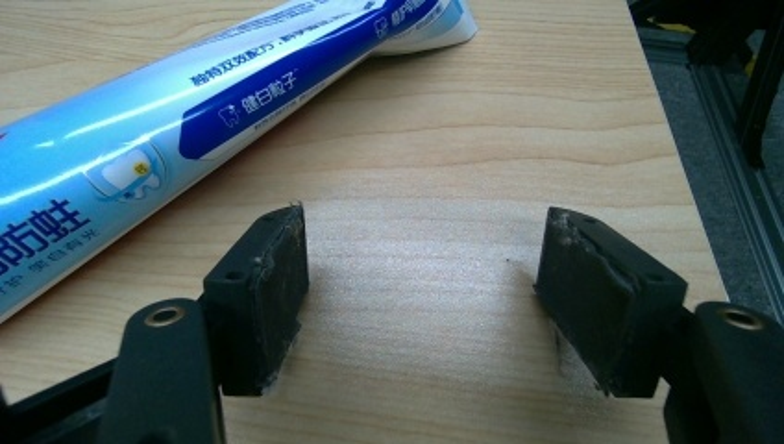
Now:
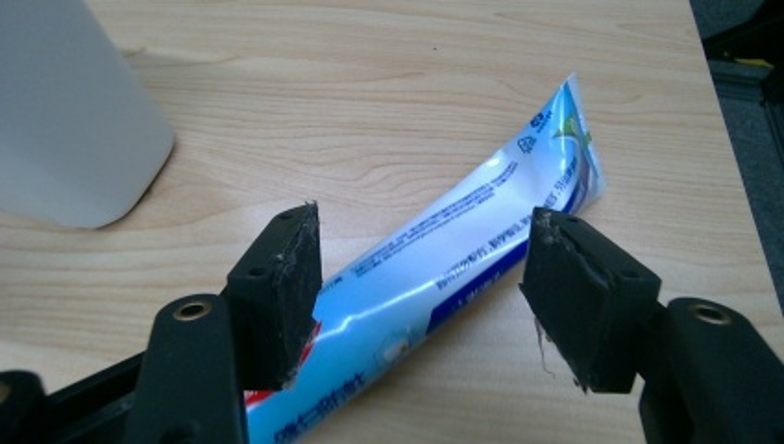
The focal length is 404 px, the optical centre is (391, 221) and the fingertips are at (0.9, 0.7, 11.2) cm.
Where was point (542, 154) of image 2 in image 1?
out of view
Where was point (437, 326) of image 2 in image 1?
[212, 147]
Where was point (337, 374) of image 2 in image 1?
[16, 201]
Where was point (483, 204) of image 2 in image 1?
[295, 17]
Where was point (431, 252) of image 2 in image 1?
[200, 57]
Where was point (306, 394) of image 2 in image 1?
out of view
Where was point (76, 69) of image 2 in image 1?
out of view
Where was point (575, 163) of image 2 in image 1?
out of view
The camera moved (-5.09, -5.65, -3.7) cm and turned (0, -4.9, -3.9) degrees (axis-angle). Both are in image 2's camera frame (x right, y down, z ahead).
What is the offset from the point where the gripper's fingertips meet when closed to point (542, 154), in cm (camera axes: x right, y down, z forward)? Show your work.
Match in image 1: out of view, so can't triangulate
Estimated depth ≈ 16.0 cm
Right of the camera = (x - centre x) × depth / focal length = (542 - 391) × 16.0 / 404 = 6.0 cm
Down from the camera = (y - centre y) × depth / focal length = (154 - 221) × 16.0 / 404 = -2.7 cm
From the fingertips = (right, down, depth) - fingertips = (6.0, -2.7, 16.0) - (0.9, 0.7, 11.2) = (5.1, -3.4, 4.8) cm
Between the fingers? no
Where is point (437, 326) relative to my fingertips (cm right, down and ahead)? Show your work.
Match in image 1: (212, 147)
Lens distortion: small
Corrected for the turn = (212, 147) rotated by (0, 4.9, 3.9) degrees = (257, 139)
Shift in y = 139 - 326 = -187 px
Pixels from centre = 139 - 221 = -82 px
Depth = (focal length × move down - pixels from centre × move ahead) / shift = (404 × (-5.65) - (-82) × (-3.7)) / (-187) = (-2282.6 - 303.4) / (-187) = -2586 / (-187) = 13.8 cm
Right of the camera = (x - centre x) × depth / focal length = (437 - 391) × 13.8 / 404 = 1.6 cm
Down from the camera = (y - centre y) × depth / focal length = (326 - 221) × 13.8 / 404 = 3.6 cm
From the fingertips = (right, down, depth) - fingertips = (1.6, 3.6, 13.8) - (0.9, 0.7, 11.2) = (0.7, 2.9, 2.6) cm
Between the fingers? no
